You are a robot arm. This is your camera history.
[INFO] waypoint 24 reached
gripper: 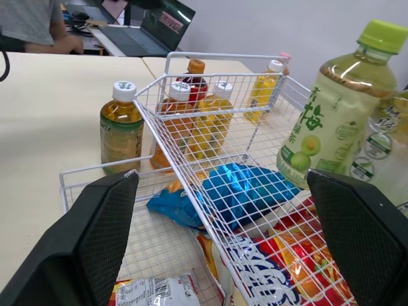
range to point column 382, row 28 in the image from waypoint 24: 172 mm
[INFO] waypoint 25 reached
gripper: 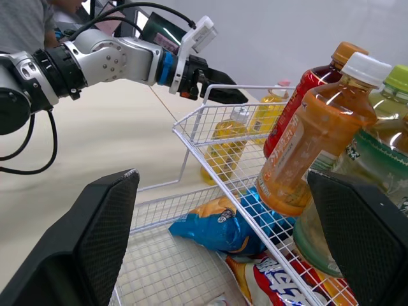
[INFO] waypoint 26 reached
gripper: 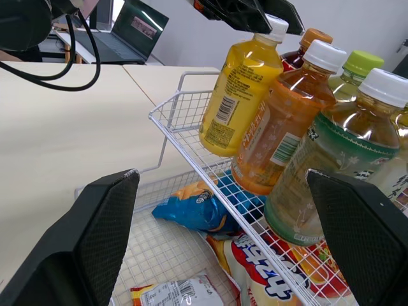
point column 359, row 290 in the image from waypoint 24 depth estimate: 71 mm
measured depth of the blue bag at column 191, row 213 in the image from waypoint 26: 294 mm
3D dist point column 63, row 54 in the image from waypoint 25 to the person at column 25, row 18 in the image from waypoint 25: 852 mm
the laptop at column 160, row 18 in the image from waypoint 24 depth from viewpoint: 1184 mm
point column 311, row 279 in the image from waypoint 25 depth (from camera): 249 mm
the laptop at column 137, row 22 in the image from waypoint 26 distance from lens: 1158 mm
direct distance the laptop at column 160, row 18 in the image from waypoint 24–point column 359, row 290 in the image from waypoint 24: 1335 mm
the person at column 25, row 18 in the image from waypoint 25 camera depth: 884 mm
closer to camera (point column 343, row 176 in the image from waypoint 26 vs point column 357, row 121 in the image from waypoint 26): point column 343, row 176 in the image from waypoint 26
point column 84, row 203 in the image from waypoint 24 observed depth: 68 mm
